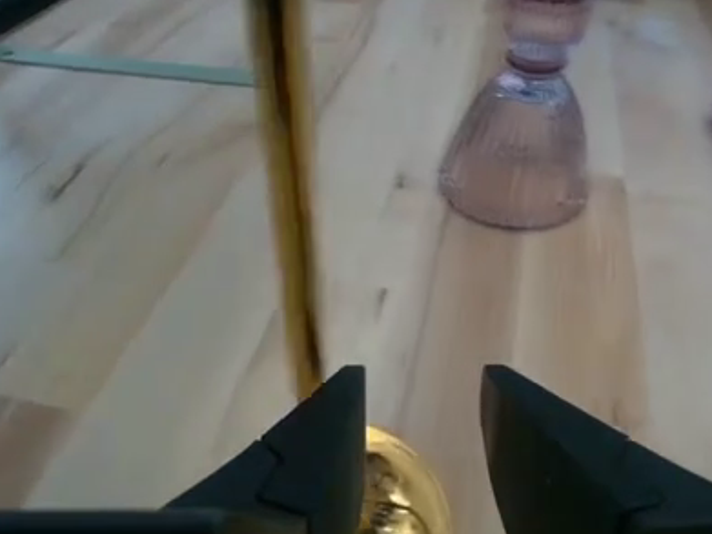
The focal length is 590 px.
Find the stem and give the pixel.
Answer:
(312, 354)

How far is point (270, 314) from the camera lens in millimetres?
225

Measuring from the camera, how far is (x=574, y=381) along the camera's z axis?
0.198m

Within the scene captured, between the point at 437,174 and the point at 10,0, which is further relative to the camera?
the point at 10,0

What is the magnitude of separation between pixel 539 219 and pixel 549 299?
0.044 meters

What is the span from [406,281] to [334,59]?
21.0cm

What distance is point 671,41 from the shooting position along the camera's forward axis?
40.1 cm

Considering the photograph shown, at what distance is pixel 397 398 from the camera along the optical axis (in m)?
0.195

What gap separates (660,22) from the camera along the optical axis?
42.5 cm

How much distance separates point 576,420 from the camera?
0.080 m

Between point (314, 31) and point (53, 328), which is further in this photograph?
point (314, 31)

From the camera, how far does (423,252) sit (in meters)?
0.248

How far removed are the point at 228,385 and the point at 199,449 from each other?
0.025 m

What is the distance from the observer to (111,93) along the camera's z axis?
35.9 centimetres

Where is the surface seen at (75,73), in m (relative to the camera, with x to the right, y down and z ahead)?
(-0.176, -0.121, 0.379)

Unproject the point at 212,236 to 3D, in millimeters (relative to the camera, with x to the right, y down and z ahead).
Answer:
(-62, -13, 259)

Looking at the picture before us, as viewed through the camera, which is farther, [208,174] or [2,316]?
[208,174]

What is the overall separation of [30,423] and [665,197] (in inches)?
10.88
